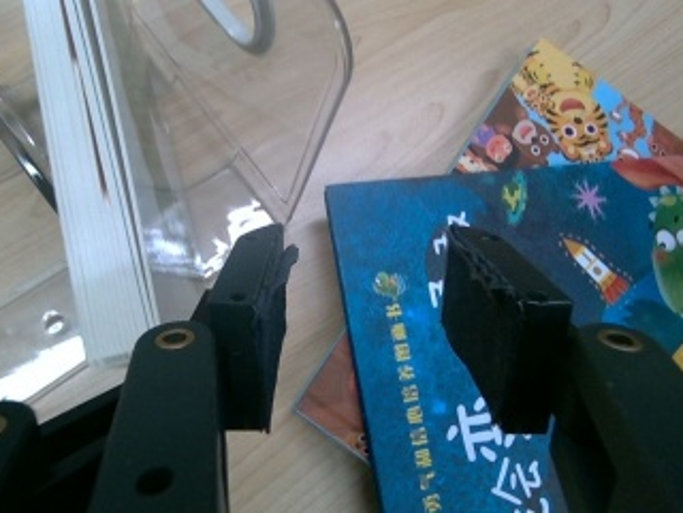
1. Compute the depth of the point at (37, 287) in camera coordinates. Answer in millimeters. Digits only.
212
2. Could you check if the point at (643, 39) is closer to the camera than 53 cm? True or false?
true
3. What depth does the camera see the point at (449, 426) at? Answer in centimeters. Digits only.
21
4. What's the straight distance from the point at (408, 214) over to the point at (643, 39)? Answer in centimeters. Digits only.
25
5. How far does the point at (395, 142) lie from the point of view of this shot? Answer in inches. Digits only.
11
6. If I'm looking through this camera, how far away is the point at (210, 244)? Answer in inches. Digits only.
9
